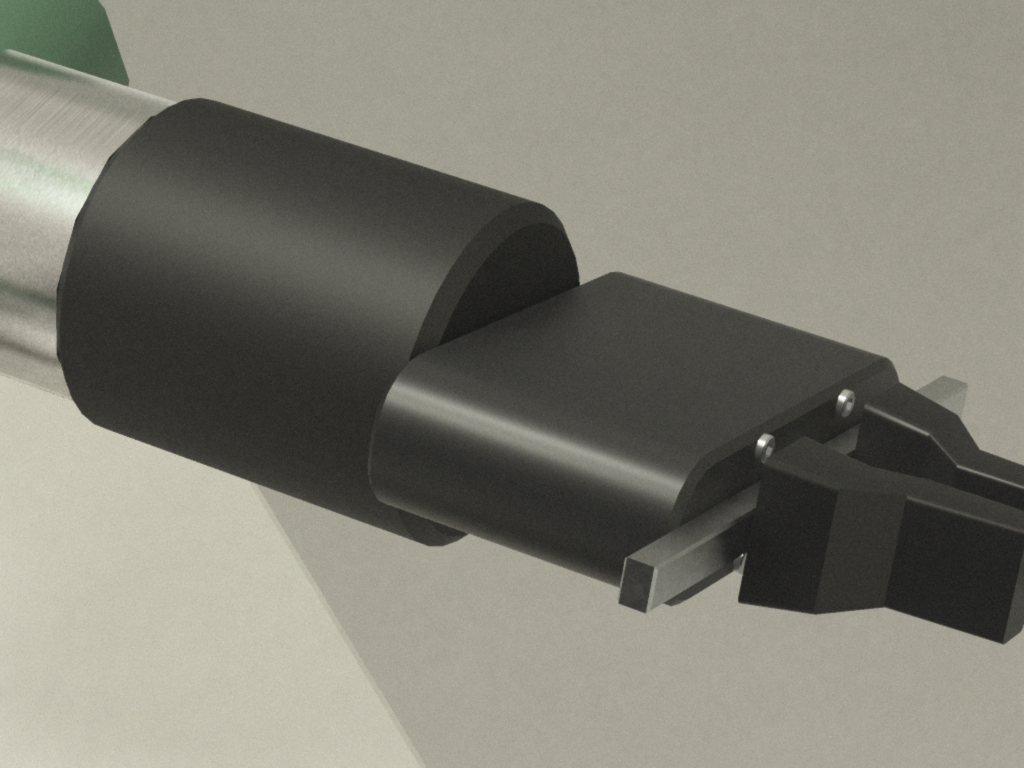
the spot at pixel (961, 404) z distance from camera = 28.5 in
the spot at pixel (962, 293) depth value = 77.8 in
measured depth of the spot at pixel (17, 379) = 28.8 in
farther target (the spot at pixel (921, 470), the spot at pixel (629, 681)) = the spot at pixel (629, 681)
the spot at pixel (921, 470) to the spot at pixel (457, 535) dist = 3.4 in
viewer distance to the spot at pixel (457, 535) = 27.5 in
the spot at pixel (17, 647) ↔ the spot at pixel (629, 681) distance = 36.3 in
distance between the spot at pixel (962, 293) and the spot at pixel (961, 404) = 49.7 in
